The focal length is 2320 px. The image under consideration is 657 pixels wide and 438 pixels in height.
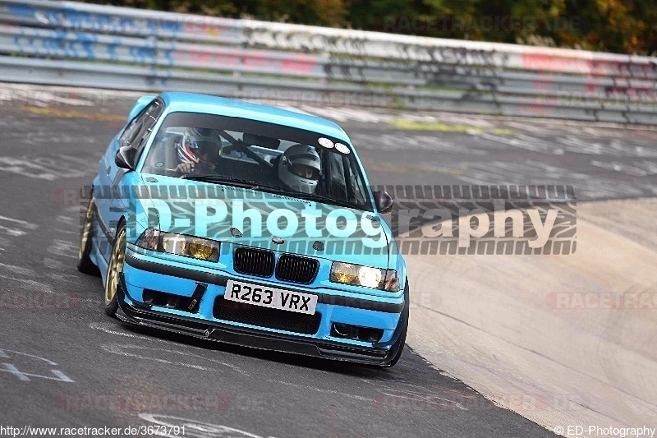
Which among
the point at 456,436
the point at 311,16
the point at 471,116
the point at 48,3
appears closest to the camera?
the point at 456,436

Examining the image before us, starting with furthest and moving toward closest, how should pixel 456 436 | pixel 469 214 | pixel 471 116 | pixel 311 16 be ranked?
pixel 311 16, pixel 471 116, pixel 469 214, pixel 456 436

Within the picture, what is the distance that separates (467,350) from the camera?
692 inches

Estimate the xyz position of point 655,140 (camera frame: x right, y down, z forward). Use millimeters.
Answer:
(6012, -1448, 42531)

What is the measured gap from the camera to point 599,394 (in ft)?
57.9

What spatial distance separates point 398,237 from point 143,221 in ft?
33.1

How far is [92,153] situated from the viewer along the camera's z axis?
27.5 m

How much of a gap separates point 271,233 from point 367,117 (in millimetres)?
24193

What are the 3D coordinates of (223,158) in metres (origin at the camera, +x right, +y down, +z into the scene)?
(-0.72, -0.42, 15.89)

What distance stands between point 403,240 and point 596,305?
6.79 feet

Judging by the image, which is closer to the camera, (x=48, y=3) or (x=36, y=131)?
(x=36, y=131)

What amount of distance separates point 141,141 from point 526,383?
10.7 ft

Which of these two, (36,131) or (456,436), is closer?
(456,436)

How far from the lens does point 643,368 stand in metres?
20.4

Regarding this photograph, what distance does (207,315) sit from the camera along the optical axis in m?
13.5

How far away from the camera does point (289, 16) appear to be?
48.2 m

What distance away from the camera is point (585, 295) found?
23.4 m

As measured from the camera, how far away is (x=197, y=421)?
1097cm

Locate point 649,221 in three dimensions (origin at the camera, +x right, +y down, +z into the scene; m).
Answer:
(4.13, 0.03, 29.84)

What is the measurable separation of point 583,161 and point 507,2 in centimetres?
1870

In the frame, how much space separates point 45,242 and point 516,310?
15.6 ft

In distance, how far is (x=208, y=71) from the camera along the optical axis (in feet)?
119

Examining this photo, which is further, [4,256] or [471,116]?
[471,116]
